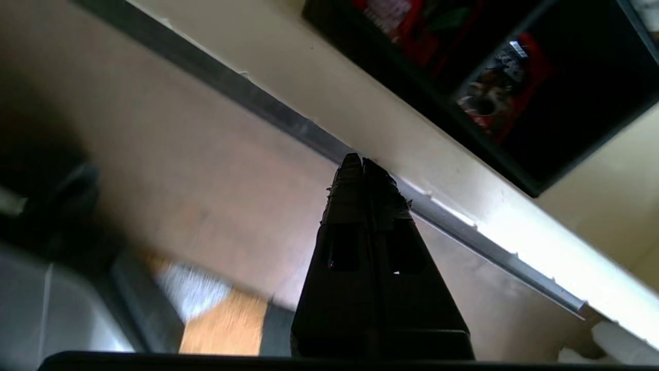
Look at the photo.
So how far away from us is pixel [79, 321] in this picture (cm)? 25.8 cm.
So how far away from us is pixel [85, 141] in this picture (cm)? 45.1 cm.
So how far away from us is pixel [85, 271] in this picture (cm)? 26.1 cm.
